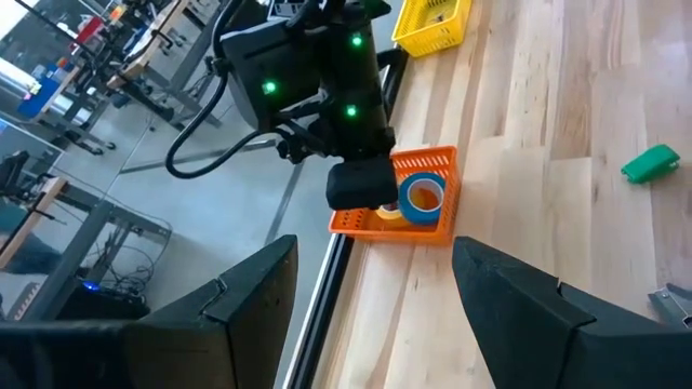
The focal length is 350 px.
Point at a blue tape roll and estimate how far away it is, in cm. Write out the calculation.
Location: (428, 182)
Edge pixels: (422, 173), (422, 224)
Size in the image = 224 − 173 = 51 px
True size ≈ 6.1 cm
Distance from the camera = focal length × true size / size in the image = 350 × 6.1 / 51 = 41.9 cm
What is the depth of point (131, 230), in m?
2.725
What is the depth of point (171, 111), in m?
3.508
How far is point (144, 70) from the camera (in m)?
2.915
